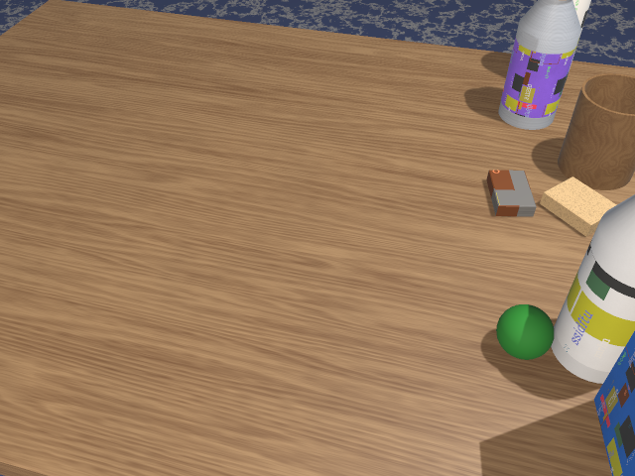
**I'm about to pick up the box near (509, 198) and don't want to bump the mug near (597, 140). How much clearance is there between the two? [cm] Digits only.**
4

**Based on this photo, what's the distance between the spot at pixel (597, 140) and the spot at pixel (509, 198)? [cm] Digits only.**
9

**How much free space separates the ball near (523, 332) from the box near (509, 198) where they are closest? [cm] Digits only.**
12

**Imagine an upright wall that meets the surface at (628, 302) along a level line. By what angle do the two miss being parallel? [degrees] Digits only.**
0

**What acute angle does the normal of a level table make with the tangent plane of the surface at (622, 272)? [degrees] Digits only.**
0

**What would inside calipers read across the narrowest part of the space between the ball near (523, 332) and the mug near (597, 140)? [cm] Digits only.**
19

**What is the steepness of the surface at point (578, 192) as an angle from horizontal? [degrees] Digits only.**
0

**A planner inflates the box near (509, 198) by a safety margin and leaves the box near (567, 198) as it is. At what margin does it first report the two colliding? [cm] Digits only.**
1

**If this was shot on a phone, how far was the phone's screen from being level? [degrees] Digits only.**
45

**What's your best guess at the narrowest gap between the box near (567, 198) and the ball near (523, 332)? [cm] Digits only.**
12

